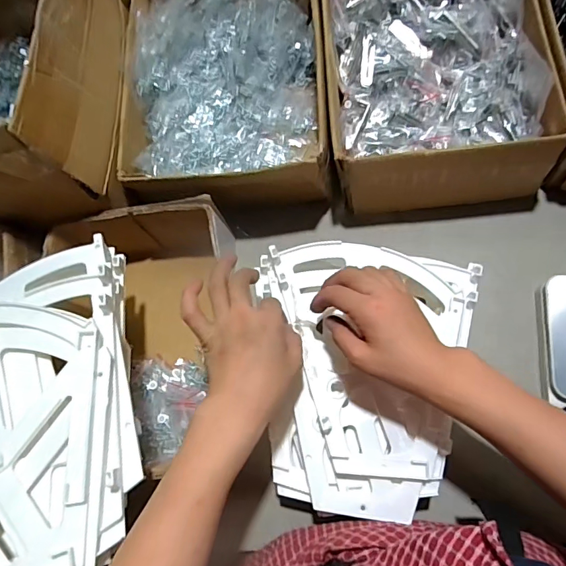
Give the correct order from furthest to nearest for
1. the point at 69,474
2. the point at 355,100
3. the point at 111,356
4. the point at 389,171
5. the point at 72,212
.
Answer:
the point at 355,100 → the point at 72,212 → the point at 389,171 → the point at 111,356 → the point at 69,474

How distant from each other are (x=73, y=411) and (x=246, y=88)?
1.532 feet

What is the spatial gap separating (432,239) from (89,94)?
43.5cm

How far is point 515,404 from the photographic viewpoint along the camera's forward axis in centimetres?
35.7

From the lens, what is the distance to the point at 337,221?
587mm

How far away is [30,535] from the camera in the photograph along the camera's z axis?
1.213 ft

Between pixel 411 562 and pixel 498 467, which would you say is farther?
pixel 498 467

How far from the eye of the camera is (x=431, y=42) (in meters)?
0.585

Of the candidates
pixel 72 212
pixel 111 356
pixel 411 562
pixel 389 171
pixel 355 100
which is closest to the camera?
pixel 411 562

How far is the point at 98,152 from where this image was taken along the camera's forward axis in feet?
1.690

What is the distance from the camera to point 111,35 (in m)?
0.561

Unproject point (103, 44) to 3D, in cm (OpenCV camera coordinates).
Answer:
(-20.5, -27.5, 54.1)

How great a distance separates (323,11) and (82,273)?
41.3 cm

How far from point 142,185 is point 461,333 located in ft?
1.298

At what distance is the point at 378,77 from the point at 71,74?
0.369 metres

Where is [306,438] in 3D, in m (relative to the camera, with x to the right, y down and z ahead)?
(0.025, 0.157, 0.444)

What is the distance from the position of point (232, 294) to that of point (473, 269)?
27.8 centimetres

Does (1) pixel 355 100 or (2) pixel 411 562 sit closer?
(2) pixel 411 562

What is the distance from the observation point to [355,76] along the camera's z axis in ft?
1.984

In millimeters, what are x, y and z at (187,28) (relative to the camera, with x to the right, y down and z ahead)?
(-124, -339, 612)

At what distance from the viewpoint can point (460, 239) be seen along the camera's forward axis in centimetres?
56.7

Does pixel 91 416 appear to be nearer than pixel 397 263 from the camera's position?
Yes

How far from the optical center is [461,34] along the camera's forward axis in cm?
56.8
